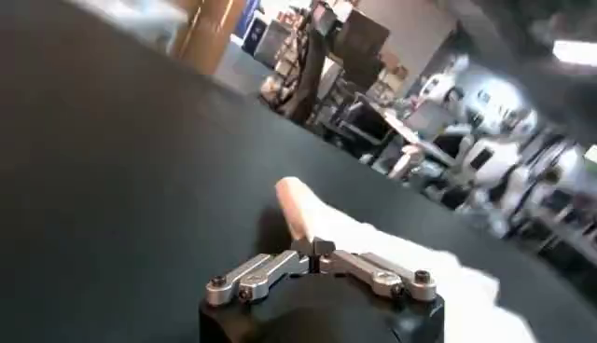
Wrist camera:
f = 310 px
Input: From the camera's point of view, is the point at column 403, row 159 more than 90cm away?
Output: Yes
